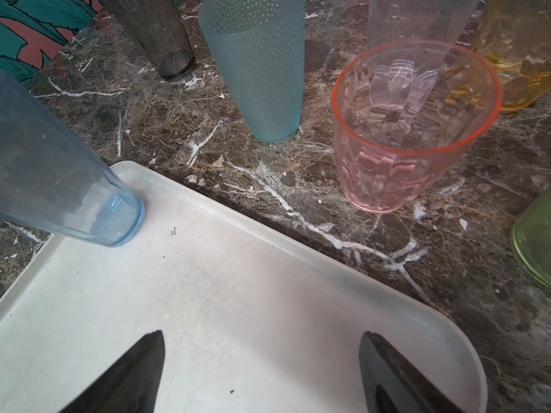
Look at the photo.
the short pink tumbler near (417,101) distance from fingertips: 18.5 cm
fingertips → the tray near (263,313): 9.5 cm
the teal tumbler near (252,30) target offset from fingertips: Left: 0.2 cm / up: 11.9 cm / forward: 12.3 cm
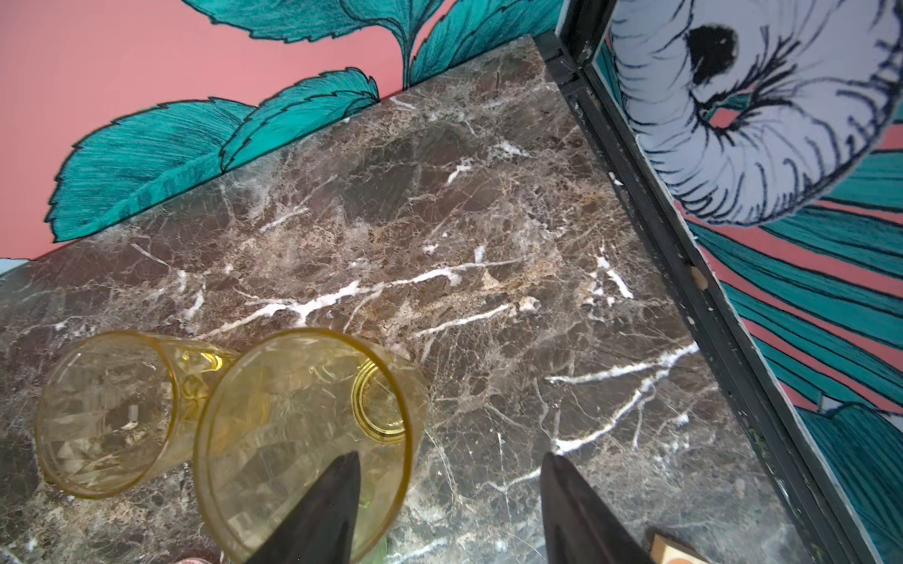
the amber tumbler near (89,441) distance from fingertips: 23.0 cm
